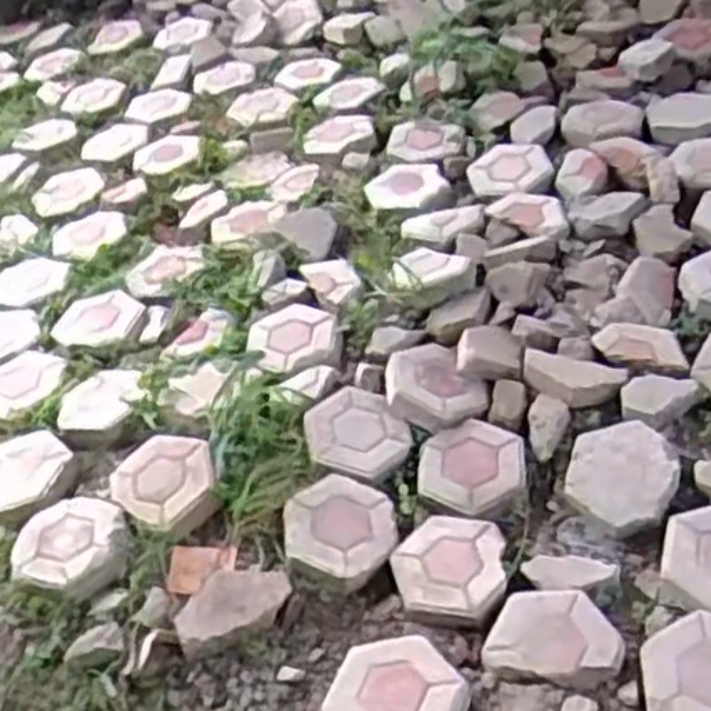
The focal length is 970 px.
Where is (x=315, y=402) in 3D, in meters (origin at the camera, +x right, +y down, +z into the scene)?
(-0.079, 0.093, 1.936)

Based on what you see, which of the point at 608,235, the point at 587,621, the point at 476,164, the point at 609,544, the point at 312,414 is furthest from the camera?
the point at 476,164

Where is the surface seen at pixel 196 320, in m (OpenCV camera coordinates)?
(-0.358, -0.078, 2.206)

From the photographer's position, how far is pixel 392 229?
237.4 cm

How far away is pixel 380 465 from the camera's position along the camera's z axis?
1864mm

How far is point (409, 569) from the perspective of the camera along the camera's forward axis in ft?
5.531

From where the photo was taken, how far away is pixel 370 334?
2.091 meters

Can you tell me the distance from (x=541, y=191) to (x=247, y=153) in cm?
82.1

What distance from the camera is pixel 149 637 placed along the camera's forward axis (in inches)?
64.58

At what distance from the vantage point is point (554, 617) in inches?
62.64

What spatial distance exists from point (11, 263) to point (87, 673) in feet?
4.061

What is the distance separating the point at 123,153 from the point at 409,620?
5.587 ft

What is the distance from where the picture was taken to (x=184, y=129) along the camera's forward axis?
9.268ft

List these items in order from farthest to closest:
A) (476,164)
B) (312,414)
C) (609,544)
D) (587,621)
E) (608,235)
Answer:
(476,164), (608,235), (312,414), (609,544), (587,621)

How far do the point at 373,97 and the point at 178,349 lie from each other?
3.549ft

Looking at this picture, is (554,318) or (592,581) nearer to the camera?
(592,581)

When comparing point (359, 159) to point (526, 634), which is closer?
point (526, 634)

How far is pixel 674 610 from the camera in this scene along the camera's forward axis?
1.606 m

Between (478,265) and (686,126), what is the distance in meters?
0.910

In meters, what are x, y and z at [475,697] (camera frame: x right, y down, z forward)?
(0.190, 0.539, 1.539)

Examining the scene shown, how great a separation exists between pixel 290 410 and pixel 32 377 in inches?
24.83

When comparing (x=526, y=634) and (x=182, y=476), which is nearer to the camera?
(x=526, y=634)

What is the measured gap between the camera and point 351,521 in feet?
5.789
